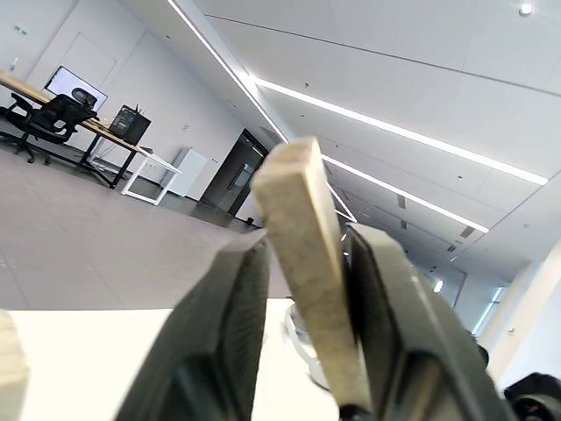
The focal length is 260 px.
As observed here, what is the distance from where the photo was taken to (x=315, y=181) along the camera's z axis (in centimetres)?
7.4

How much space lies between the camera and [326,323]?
0.081 metres

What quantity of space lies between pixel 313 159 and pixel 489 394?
0.065 metres

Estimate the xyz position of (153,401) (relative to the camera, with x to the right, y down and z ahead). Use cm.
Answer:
(-2.3, 3.0, 4.5)

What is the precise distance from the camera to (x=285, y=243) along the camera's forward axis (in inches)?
2.88

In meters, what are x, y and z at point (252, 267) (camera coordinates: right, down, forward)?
(-0.011, 0.012, 0.075)

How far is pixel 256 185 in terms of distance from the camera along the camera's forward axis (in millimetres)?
69

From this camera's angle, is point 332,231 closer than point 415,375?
No

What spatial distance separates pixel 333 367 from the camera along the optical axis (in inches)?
3.52

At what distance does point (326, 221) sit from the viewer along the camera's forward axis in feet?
0.251

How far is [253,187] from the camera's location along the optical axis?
0.229ft

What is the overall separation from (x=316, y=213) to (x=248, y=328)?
0.035m

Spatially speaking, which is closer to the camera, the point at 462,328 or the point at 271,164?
the point at 462,328

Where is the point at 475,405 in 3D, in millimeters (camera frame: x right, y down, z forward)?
(30, 29, 42)

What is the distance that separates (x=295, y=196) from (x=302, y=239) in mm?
12

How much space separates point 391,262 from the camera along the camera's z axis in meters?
0.070

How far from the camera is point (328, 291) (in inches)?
3.04

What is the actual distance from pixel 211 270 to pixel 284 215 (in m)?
0.025

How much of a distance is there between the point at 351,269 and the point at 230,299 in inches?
1.81
